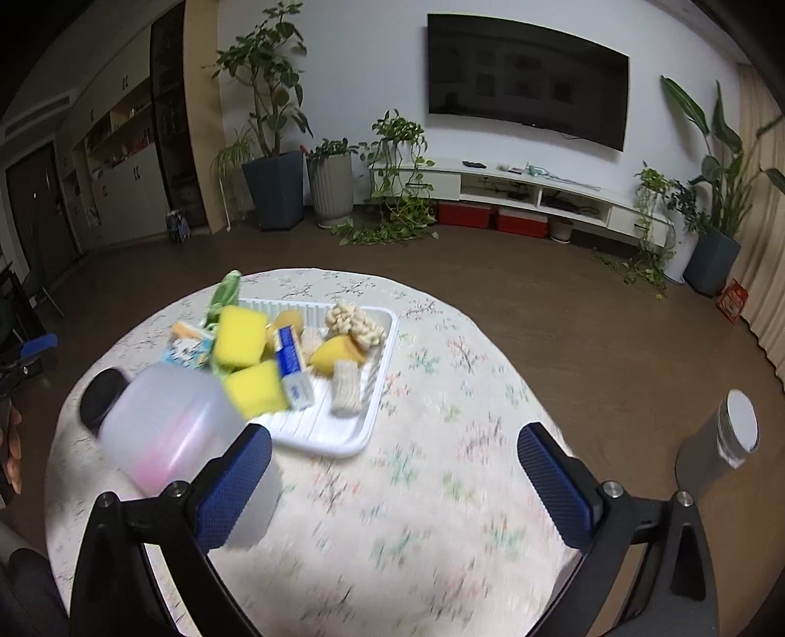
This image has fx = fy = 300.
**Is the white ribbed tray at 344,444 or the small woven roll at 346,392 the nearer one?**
the white ribbed tray

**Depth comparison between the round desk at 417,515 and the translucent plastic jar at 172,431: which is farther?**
the round desk

